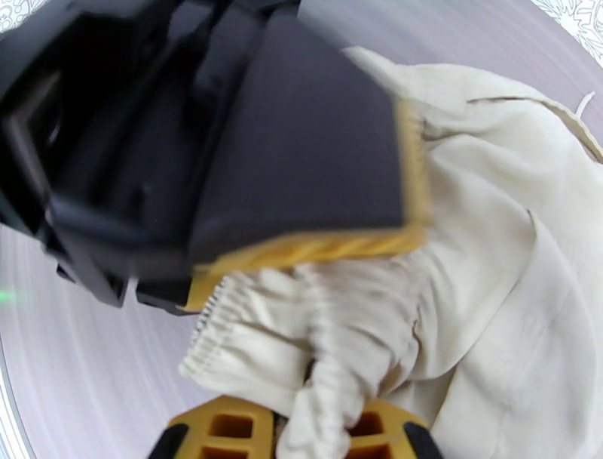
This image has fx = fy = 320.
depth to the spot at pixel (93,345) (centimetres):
16
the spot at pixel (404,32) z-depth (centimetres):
20
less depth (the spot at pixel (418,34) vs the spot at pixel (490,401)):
spot at pixel (490,401)
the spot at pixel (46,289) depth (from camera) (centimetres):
18
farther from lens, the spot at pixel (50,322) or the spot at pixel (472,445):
spot at pixel (50,322)
